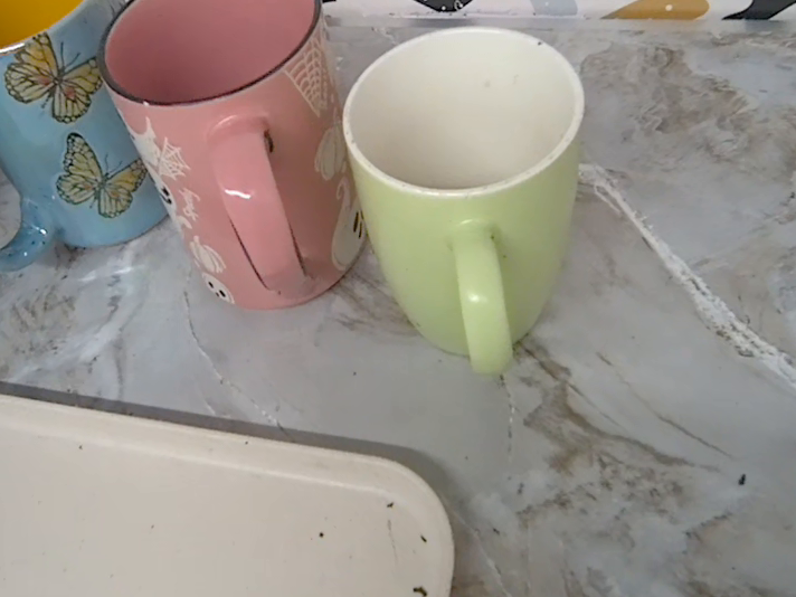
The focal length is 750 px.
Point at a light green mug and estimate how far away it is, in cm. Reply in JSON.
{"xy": [470, 106], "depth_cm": 29.4}
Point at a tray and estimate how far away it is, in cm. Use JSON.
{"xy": [15, 548], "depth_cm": 29.7}
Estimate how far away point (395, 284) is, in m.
0.290
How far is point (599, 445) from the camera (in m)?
0.288
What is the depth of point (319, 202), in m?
0.309
